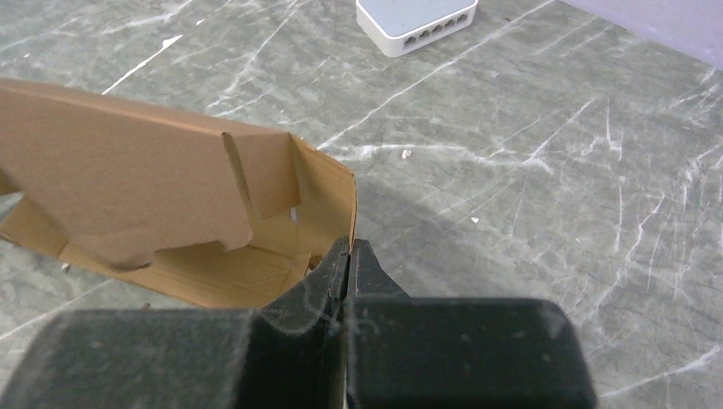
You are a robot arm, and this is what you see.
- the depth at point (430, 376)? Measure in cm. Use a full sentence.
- Seen from the camera, point (430, 376) lies at a depth of 3.0 cm.
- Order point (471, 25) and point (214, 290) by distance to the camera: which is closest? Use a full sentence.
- When point (471, 25) and point (214, 290) are compared by distance to the camera, the closer is point (214, 290).
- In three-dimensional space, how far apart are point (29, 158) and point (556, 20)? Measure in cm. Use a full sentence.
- Point (29, 158) and point (556, 20) sit about 43.1 cm from each other.
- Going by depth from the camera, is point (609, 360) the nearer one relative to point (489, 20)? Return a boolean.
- True
